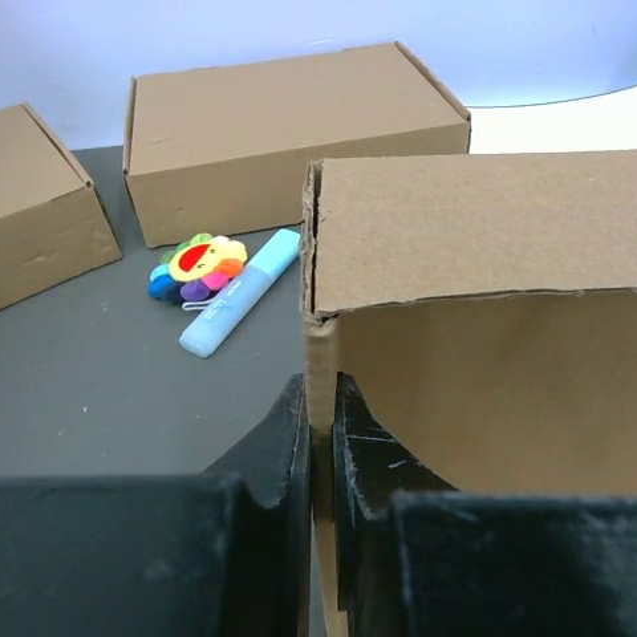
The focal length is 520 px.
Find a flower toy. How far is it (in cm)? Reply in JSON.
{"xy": [190, 275], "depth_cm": 34.9}
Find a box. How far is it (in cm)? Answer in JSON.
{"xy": [223, 140], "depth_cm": 38.7}
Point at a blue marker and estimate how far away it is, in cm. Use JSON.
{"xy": [264, 268], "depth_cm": 35.2}
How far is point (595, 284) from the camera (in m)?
0.10
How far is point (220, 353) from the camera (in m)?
0.32
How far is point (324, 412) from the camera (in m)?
0.10
